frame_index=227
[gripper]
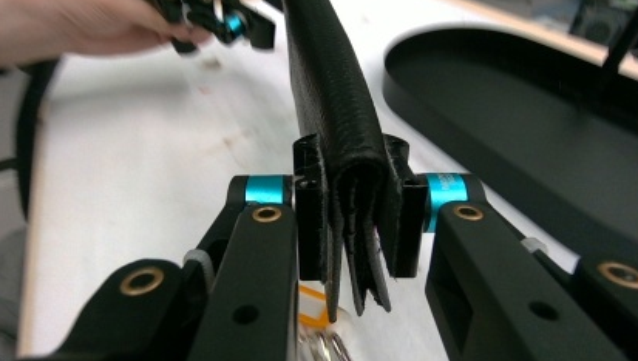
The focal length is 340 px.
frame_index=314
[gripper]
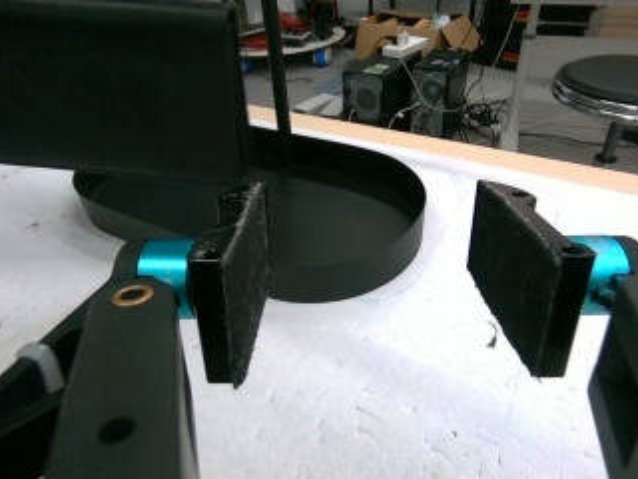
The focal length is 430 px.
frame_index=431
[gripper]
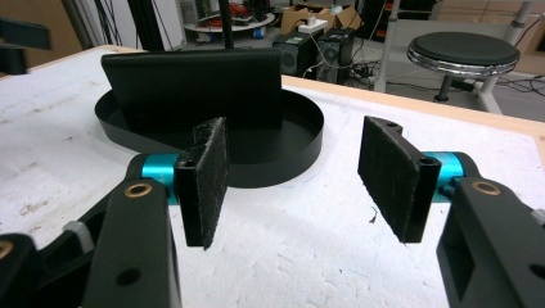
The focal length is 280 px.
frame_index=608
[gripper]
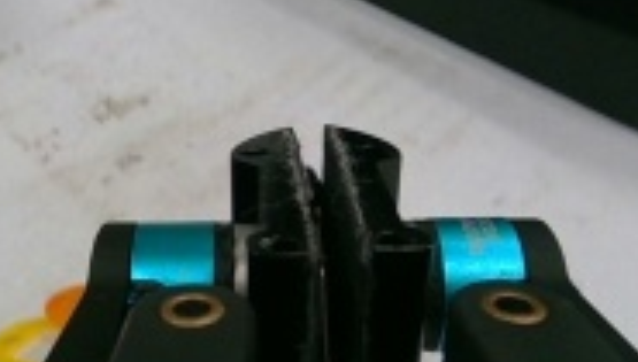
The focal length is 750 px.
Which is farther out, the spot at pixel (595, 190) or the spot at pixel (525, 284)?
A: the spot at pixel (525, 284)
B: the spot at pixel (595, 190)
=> B: the spot at pixel (595, 190)
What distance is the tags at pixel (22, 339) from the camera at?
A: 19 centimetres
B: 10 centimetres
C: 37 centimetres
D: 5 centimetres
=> A: 19 centimetres
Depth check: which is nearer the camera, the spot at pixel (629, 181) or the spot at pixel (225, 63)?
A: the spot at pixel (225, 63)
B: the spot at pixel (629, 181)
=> B: the spot at pixel (629, 181)
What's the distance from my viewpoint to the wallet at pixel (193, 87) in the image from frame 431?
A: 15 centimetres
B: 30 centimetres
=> B: 30 centimetres
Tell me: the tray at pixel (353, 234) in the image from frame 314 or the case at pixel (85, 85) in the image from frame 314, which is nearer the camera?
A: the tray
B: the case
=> B: the case
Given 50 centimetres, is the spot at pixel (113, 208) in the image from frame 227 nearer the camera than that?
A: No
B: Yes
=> B: Yes
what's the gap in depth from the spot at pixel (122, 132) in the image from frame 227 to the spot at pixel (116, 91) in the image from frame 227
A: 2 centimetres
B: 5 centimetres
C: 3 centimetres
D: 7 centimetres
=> B: 5 centimetres
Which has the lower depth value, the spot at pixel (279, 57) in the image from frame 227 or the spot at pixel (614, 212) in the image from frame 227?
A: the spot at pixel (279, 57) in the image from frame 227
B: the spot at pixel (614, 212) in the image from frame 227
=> B: the spot at pixel (614, 212) in the image from frame 227
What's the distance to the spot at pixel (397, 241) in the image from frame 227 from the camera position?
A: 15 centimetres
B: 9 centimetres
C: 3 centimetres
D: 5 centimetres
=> B: 9 centimetres
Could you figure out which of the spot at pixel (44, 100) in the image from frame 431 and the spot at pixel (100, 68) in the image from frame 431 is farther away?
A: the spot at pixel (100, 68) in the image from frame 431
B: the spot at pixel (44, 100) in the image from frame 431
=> A: the spot at pixel (100, 68) in the image from frame 431
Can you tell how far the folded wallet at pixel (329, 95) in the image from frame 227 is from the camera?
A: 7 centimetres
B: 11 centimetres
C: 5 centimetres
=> B: 11 centimetres
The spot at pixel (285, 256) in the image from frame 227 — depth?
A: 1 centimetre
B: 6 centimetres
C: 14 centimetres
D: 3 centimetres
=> B: 6 centimetres
